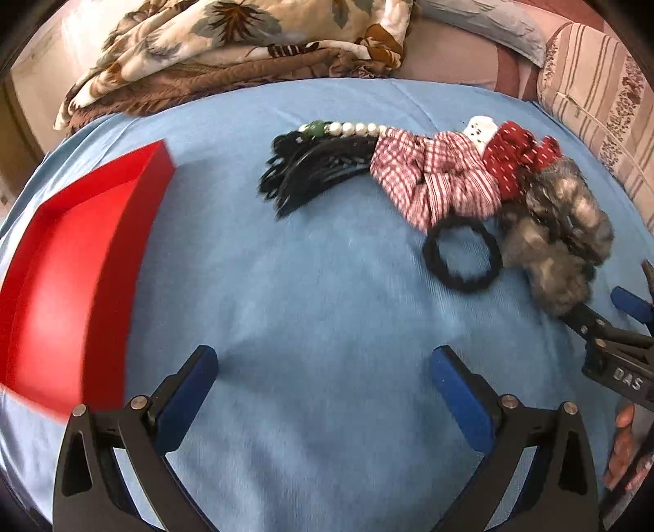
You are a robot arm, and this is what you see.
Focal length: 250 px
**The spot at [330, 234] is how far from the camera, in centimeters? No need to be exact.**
I'd say 15 centimeters.

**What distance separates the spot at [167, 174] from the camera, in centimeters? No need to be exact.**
I'd estimate 19 centimeters.

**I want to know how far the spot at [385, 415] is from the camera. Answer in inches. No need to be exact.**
The spot at [385, 415] sits about 4 inches away.

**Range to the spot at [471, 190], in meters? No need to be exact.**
0.14 meters or so.

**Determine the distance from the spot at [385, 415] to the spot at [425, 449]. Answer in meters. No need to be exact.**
About 0.03 meters, straight-line.

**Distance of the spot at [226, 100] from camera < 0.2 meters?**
no

